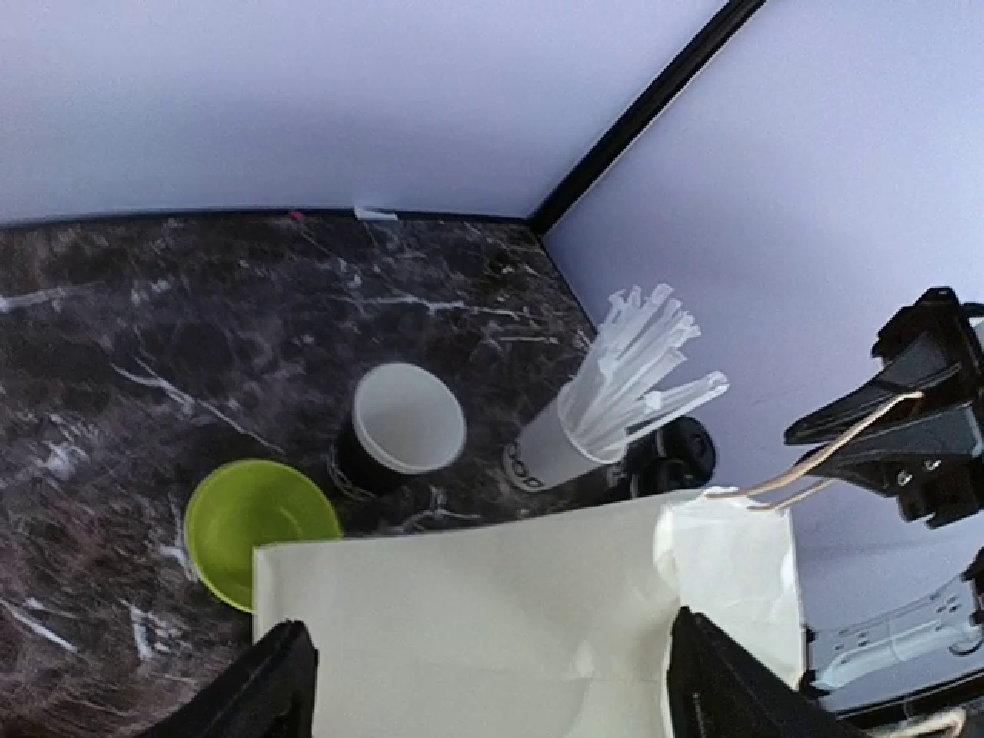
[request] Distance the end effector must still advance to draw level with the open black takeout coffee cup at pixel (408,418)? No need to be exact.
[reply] The open black takeout coffee cup at pixel (408,418): 30 cm.
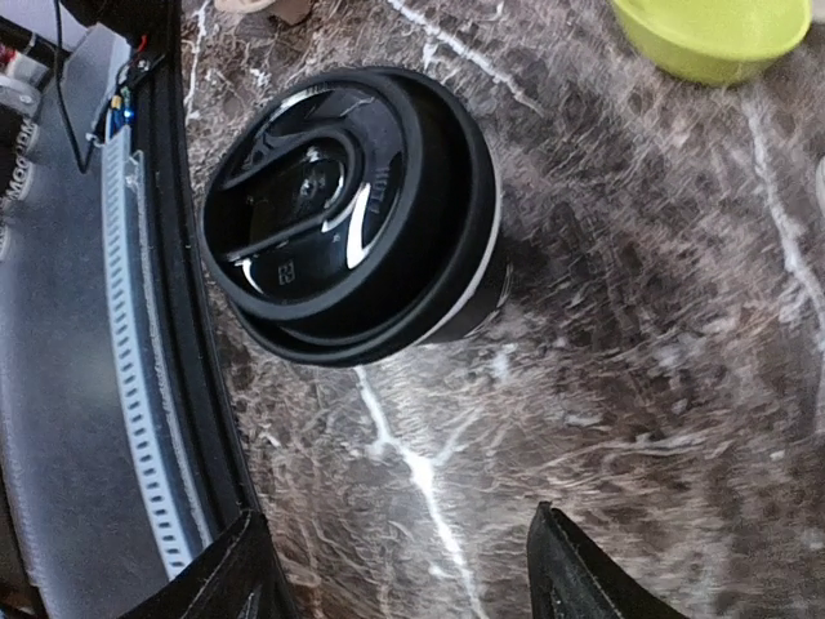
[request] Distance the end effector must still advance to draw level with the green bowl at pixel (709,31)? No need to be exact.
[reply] The green bowl at pixel (709,31): 16 cm.
